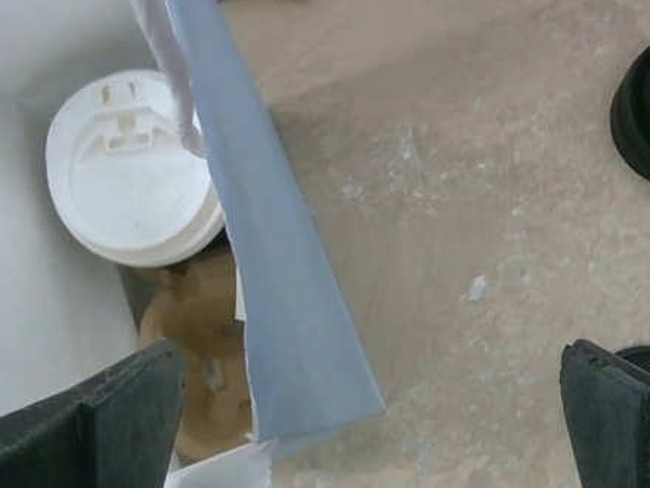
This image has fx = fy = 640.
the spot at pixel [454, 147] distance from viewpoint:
40.0 cm
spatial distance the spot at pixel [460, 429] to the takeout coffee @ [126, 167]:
22.6 cm
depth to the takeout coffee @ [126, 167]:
29.5 cm
